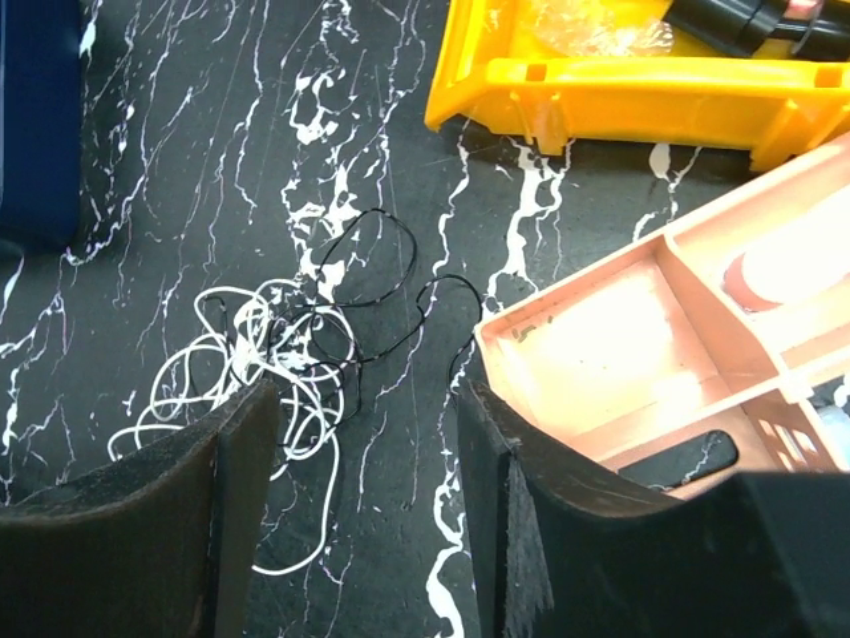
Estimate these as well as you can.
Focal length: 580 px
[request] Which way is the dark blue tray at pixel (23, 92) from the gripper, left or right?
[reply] left
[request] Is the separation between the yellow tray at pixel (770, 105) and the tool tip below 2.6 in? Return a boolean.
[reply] False
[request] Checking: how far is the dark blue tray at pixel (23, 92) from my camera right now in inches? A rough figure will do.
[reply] 14
